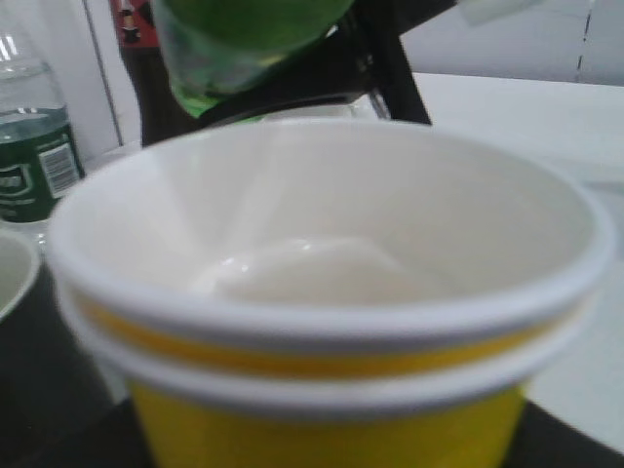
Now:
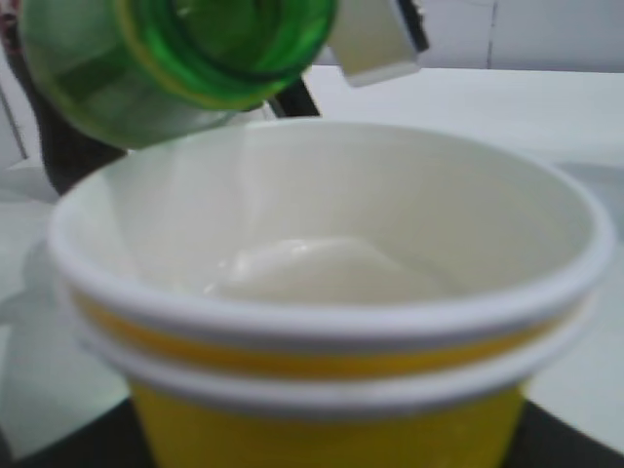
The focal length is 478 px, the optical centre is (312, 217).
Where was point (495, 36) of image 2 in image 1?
[587, 50]
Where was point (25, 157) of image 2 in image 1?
[122, 144]
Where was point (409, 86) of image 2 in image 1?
[492, 97]
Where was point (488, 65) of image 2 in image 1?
[575, 79]
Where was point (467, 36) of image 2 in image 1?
[556, 49]
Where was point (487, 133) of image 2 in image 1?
[575, 148]
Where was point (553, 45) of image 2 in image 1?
out of view
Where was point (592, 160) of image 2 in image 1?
out of view
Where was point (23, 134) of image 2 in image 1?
[122, 122]
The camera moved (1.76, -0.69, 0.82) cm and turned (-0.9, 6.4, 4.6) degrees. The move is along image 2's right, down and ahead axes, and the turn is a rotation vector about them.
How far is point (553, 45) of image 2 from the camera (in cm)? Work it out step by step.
Match in image 1: out of view, so can't triangulate
Depth by eye ≈ 61.2 cm
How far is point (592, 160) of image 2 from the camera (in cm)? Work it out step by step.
Match in image 1: out of view, so can't triangulate
Depth by eye ≈ 38.3 cm
